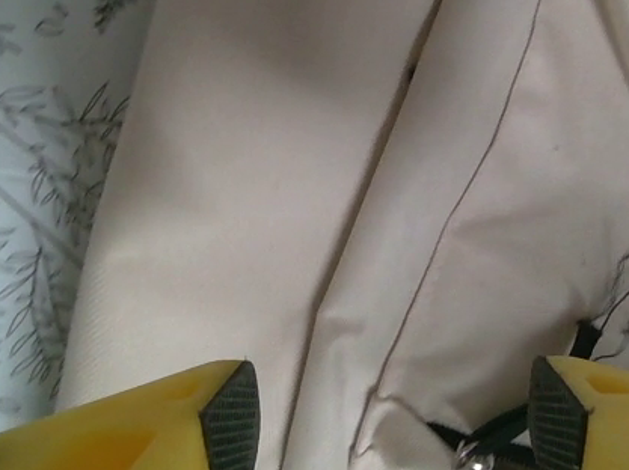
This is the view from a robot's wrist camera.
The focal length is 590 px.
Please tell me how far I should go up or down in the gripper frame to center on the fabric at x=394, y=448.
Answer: 2.8 inches down
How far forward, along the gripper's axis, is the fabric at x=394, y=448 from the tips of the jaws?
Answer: 1.8 inches
